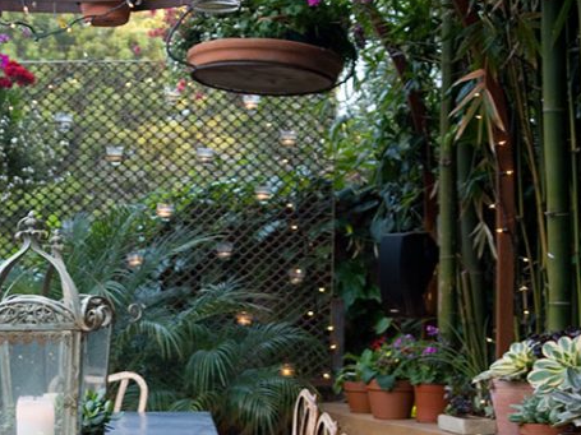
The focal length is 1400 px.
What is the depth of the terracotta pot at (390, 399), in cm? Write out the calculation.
Edges: (368, 400), (413, 400)
Physical span ≈ 17.5 cm
Apparent span = 413 - 368 = 45 px
Distance from the camera = focal length × physical span / apparent span = 1400 × 17.5 / 45 = 544.4 cm
